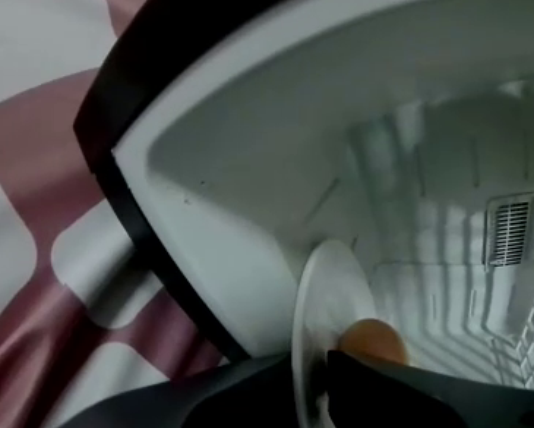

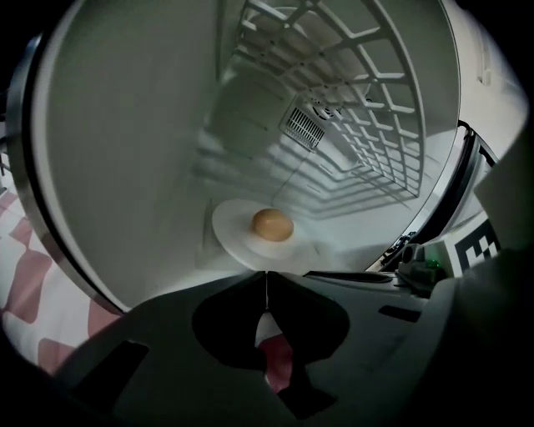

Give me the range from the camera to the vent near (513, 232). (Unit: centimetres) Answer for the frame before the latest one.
15.5 centimetres

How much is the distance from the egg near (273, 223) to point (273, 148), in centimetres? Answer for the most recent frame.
15.2 centimetres

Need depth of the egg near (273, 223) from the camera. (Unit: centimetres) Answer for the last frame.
15.2 centimetres

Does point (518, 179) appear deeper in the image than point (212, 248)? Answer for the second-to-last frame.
Yep

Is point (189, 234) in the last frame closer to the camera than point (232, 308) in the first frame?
Nope

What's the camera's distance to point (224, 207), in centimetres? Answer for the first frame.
8.1 centimetres

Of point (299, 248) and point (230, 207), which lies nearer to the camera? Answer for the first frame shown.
Point (230, 207)

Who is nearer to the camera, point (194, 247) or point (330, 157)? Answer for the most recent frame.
Point (194, 247)

